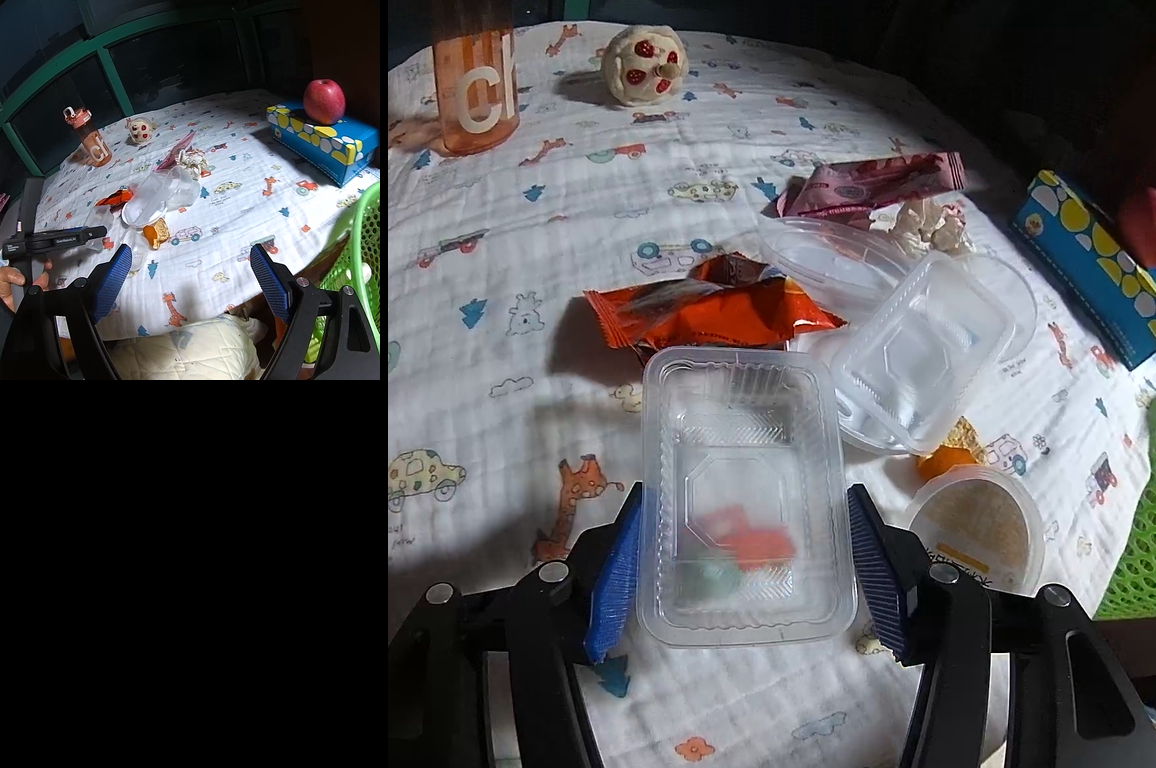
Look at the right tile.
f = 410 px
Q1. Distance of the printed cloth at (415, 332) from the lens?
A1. roughly 15.1 centimetres

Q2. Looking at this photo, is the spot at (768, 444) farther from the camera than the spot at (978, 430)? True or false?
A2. false

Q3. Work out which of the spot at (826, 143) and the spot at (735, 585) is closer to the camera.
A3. the spot at (735, 585)

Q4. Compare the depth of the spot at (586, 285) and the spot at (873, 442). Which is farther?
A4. the spot at (586, 285)

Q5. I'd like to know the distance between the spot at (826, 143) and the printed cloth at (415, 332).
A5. roughly 38.0 centimetres

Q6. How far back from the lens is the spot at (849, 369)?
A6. roughly 17.4 centimetres

